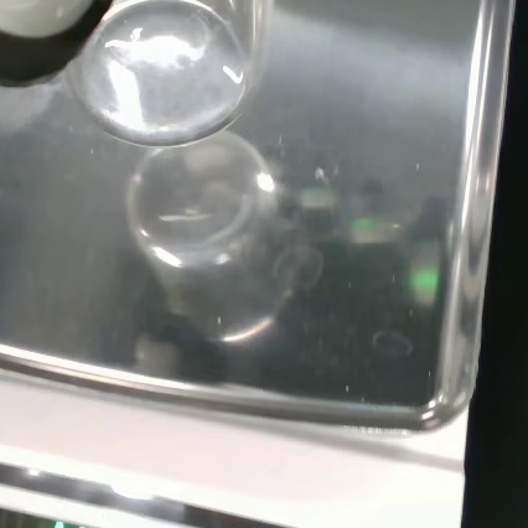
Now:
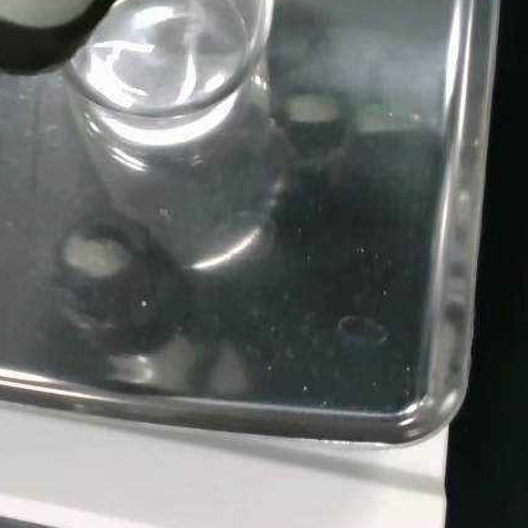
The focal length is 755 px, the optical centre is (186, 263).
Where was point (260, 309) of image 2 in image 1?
[311, 325]
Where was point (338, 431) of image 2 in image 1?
[373, 422]
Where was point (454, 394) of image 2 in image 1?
[464, 392]
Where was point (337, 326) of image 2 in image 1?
[372, 340]
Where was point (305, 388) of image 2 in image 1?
[347, 388]
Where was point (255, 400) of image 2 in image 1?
[308, 398]
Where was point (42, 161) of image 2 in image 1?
[136, 208]
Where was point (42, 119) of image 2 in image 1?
[135, 174]
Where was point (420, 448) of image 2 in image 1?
[442, 437]
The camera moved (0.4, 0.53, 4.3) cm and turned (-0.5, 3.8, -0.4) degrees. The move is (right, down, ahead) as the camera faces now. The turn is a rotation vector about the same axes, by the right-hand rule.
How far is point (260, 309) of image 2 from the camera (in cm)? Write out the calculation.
Match in image 1: (311, 325)
Lens distortion: small
Without the rotation = (311, 325) rotated by (0.5, -3.8, 0.4) degrees = (260, 319)
Shift in y = 319 - 309 = 10 px
Pixels from centre = 319 - 263 = 56 px
Depth = (focal length * move down - pixels from centre * move ahead) / shift = (755 * 0.53 - 56 * 4.3) / 10 = (400.15 - 240.8) / 10 = 159.35 / 10 = 15.9 cm
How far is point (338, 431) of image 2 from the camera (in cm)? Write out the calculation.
Match in image 1: (373, 422)
Lens distortion: small
Without the rotation = (373, 422) rotated by (0.5, -3.8, 0.4) degrees = (319, 414)
Shift in x = 319 - 338 = -19 px
Pixels from centre = 319 - 186 = 133 px
Depth = (focal length * move right - pixels from centre * move ahead) / shift = (755 * 0.4 - 133 * 4.3) / (-19) = (302 - 571.9) / (-19) = -269.9 / (-19) = 14.2 cm
